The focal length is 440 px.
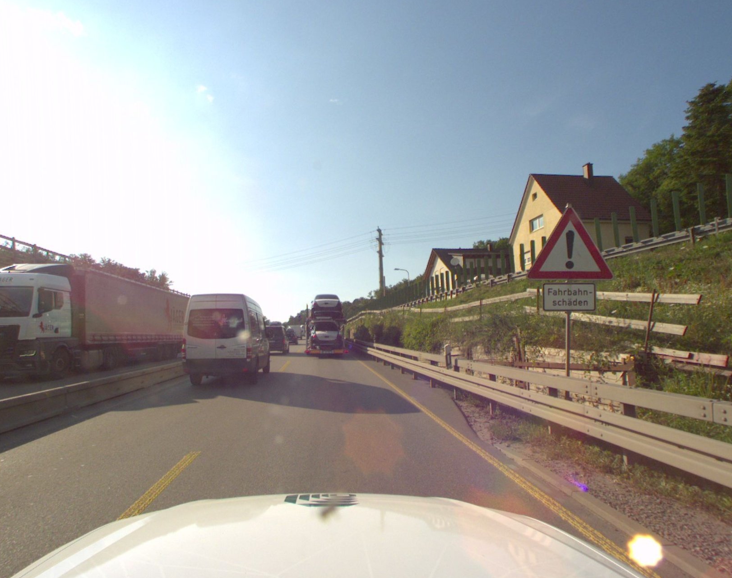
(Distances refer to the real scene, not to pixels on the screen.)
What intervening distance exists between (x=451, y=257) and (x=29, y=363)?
168 ft

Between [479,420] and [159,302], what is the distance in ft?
66.8

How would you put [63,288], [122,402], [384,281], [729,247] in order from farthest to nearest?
[384,281], [63,288], [729,247], [122,402]

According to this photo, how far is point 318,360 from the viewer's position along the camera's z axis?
23566 mm

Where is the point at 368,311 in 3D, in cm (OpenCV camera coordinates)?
(-3, 226, 4289)

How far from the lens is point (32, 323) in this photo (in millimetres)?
12361

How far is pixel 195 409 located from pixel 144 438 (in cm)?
241

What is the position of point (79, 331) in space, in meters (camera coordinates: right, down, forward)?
(-10.65, 1.52, 14.96)

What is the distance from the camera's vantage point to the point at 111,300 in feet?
56.7

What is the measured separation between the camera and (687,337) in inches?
309

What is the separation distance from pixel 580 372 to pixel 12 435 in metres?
10.0

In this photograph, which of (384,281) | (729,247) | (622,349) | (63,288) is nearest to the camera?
(622,349)

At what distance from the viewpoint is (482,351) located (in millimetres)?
13283

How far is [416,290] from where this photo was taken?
31.7 meters

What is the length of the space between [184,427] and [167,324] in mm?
19288

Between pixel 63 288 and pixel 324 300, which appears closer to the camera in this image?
pixel 63 288

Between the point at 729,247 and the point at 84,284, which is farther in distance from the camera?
the point at 84,284

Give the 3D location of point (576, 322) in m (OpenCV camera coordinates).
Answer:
(4.54, 0.78, 10.25)

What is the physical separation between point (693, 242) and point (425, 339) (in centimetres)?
899

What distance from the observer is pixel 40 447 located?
529cm

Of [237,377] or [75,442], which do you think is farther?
[237,377]

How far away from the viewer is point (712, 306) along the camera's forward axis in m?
8.19

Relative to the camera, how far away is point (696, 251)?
13678 mm
